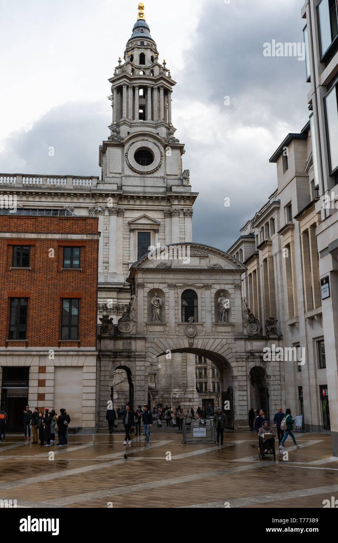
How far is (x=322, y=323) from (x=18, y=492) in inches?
1034

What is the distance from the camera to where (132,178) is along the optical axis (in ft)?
201

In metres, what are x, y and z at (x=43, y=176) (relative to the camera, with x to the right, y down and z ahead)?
(-13.67, -10.35, 58.12)

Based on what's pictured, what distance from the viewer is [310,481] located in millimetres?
14539

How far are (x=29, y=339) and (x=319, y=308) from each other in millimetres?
18988

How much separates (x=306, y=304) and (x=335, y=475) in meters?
22.9

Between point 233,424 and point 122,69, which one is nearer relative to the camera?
point 233,424

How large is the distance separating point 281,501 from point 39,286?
2620 cm

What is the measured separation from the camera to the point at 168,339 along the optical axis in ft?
133

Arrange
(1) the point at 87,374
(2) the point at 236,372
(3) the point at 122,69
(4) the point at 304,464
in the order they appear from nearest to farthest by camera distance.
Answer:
1. (4) the point at 304,464
2. (1) the point at 87,374
3. (2) the point at 236,372
4. (3) the point at 122,69

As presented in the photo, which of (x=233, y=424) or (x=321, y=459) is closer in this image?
(x=321, y=459)

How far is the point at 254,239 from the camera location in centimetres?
5550

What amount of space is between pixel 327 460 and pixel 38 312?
69.7 ft

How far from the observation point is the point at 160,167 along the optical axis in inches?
2461

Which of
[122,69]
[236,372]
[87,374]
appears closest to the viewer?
[87,374]

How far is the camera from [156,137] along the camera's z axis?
6294 cm

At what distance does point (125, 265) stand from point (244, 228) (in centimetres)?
1522

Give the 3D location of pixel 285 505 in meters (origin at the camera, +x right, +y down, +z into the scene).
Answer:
(2.46, 4.91, 11.18)

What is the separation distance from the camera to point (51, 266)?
35375 millimetres

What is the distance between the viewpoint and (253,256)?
50969 mm

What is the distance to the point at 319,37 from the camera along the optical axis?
76.1 feet

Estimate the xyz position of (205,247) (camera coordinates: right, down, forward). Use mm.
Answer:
(2880, -1925, 41969)

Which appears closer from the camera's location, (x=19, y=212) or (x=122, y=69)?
(x=19, y=212)
